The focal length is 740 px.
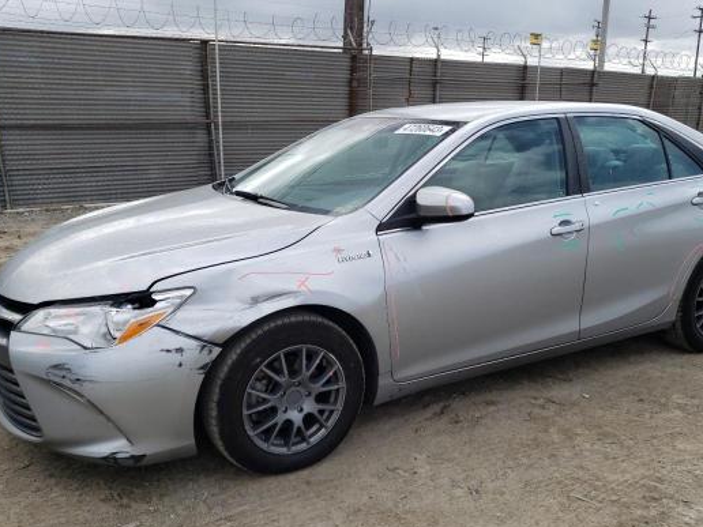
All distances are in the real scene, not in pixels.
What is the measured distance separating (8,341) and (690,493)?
287cm

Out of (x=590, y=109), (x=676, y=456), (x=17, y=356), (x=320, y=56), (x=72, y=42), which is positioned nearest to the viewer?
(x=17, y=356)

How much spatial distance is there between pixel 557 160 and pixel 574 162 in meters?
0.10

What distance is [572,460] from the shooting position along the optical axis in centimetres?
337

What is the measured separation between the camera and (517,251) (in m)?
3.66

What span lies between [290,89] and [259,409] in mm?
9185

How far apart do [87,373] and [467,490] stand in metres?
1.62

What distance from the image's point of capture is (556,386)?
4.22 m

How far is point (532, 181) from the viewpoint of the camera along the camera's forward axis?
3880 millimetres

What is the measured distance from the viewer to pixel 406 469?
130 inches

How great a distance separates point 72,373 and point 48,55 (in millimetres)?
8043

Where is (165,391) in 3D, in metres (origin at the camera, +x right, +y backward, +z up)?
(-0.71, -2.86, -0.49)

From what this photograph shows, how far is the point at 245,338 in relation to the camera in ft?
9.77

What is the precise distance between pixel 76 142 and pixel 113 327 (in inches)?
311

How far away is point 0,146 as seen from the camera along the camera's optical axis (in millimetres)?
9460

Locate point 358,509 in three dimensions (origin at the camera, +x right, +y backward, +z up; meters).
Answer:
(0.03, -2.99, -1.00)

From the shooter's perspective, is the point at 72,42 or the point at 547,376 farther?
the point at 72,42

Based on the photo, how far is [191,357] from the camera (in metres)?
2.87

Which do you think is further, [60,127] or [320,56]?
[320,56]

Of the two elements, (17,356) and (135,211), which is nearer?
(17,356)

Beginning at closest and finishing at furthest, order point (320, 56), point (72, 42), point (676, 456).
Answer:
point (676, 456)
point (72, 42)
point (320, 56)

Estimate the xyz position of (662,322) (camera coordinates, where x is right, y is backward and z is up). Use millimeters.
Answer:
(1890, -4429, -355)

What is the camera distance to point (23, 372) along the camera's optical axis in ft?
9.41
